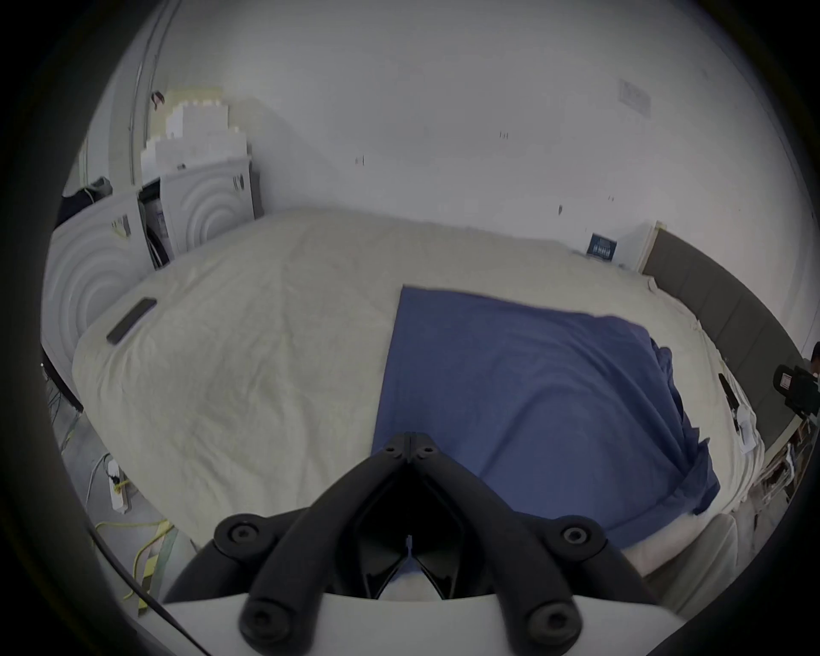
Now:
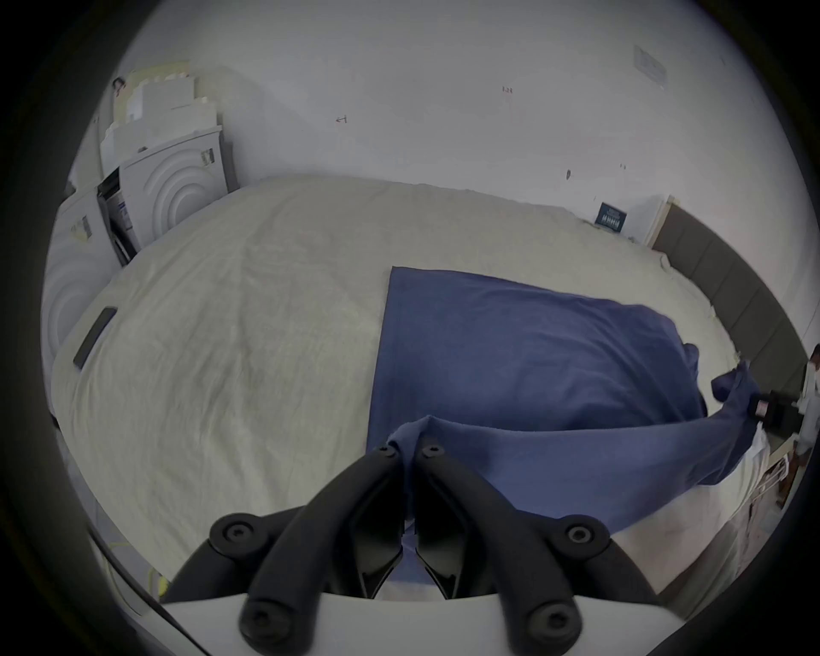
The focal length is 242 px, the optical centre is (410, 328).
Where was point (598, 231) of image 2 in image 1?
[589, 260]
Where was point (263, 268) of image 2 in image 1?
[299, 280]
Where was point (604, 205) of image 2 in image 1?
[594, 236]
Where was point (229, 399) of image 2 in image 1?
[275, 366]
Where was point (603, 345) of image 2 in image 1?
[573, 345]
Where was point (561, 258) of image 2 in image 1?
[545, 282]
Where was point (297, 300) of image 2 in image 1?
[329, 304]
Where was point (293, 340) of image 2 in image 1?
[328, 330]
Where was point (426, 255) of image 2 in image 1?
[429, 277]
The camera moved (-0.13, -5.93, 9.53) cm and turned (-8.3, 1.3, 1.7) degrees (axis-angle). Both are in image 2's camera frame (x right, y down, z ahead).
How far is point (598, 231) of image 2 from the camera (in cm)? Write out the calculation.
Same point in image 1: (589, 260)
Lens distortion: too large to triangulate
Depth by eye ≈ 73.0 cm
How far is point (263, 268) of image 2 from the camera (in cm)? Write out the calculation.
Same point in image 1: (299, 280)
Lens distortion: too large to triangulate
Depth by eye ≈ 35.1 cm
